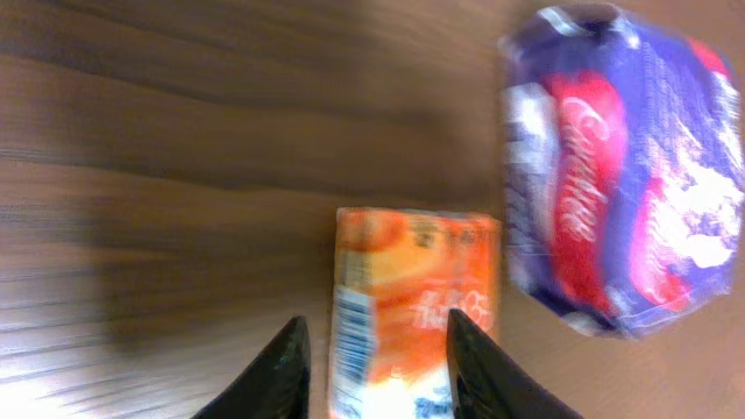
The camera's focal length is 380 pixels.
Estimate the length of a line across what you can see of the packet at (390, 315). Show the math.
True size ≈ 5.2 cm
Edge pixels: (334, 312), (492, 321)
Apparent size = √((492 - 334)² + (321 - 312)²) = 158 px
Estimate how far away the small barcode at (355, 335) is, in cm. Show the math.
True size ≈ 2.6 cm
Edge pixels: (354, 383), (356, 292)
Apparent size = √((356 - 354)² + (383 - 292)²) = 91 px
Distance = focal length · true size / apparent size = 380 · 2.6 / 91 = 10.9 cm
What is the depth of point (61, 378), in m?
0.096
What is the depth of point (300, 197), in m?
0.130
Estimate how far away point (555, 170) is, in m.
0.156
